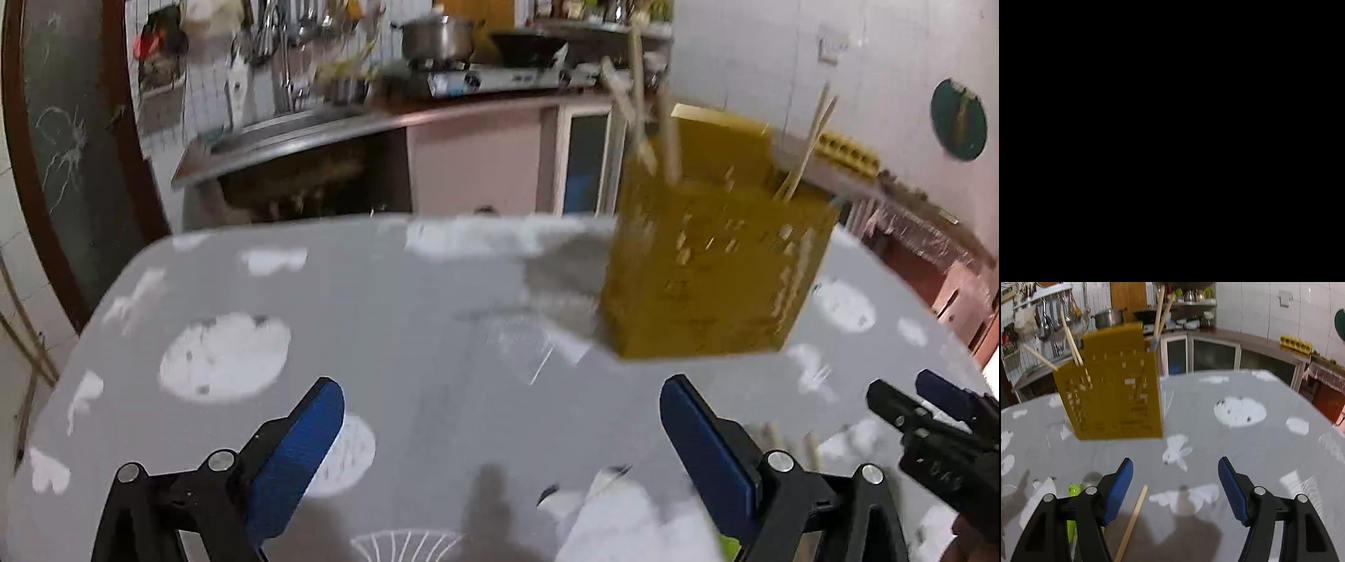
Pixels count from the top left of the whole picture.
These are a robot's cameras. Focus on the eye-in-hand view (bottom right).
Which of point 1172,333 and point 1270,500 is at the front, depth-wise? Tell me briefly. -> Point 1270,500 is the nearer one.
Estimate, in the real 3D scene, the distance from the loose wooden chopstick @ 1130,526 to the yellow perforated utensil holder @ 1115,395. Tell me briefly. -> Looks like 0.160 meters.
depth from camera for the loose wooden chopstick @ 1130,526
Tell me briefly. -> About 0.136 meters.
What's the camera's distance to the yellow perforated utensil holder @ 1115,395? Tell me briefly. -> Around 0.198 meters.
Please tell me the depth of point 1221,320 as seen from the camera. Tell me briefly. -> It's roughly 1.536 meters from the lens.
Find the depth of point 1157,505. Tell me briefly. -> Close to 0.159 meters.
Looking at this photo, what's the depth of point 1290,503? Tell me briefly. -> Somewhere near 0.062 meters.
